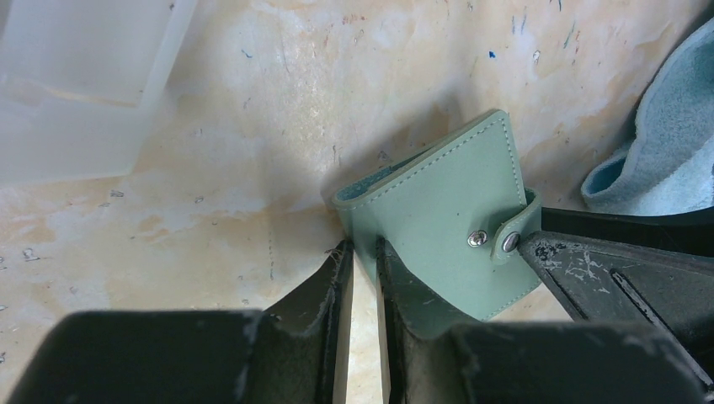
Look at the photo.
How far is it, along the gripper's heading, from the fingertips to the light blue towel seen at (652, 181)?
Roughly 2.1 inches.

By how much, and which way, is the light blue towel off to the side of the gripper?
Right 6.2 inches.

